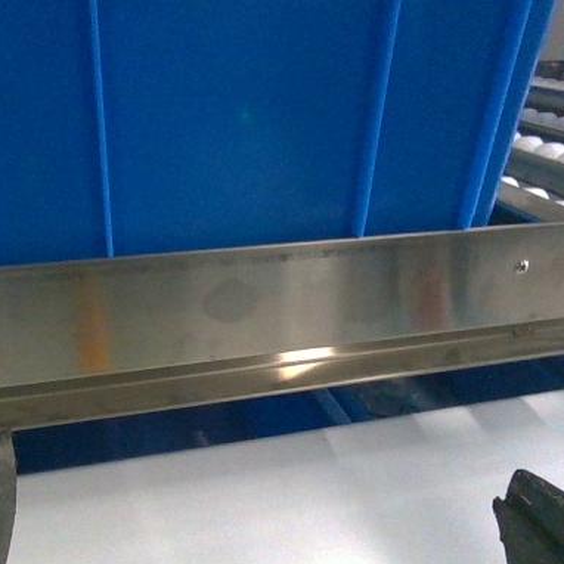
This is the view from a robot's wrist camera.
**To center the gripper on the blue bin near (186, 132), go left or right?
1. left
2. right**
1.

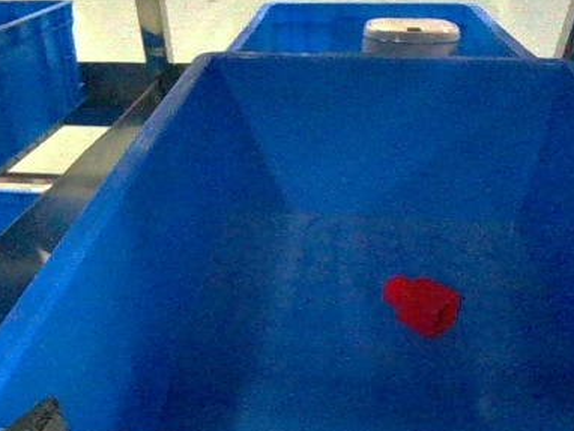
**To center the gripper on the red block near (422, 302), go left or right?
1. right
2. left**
1.

